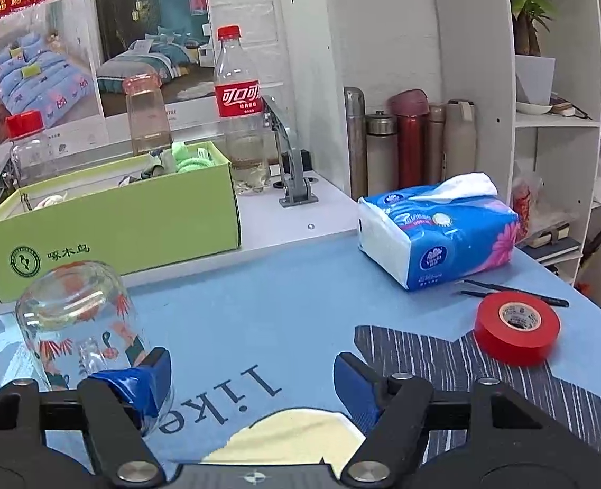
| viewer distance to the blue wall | not in view |
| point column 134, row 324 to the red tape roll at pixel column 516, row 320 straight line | 258 mm |
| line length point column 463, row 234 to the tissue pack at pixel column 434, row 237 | 30 mm |
